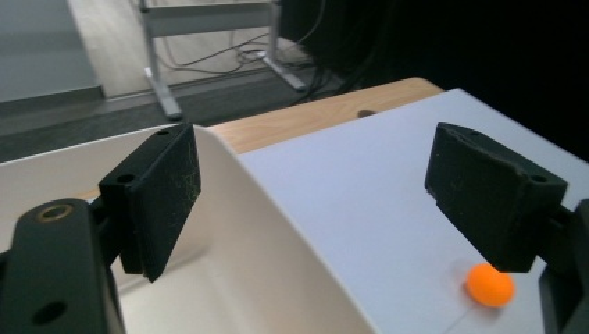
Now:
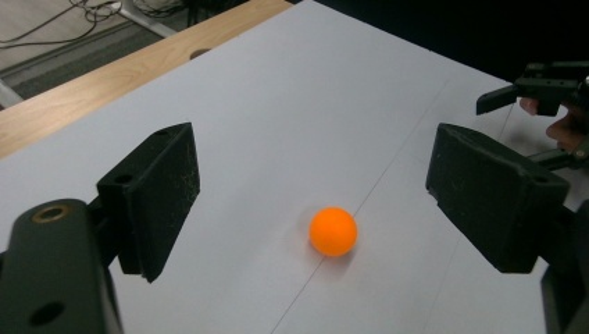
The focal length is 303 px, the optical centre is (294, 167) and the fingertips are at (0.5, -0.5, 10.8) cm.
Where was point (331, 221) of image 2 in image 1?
[490, 277]
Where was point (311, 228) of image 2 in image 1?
[469, 278]
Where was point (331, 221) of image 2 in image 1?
[490, 277]
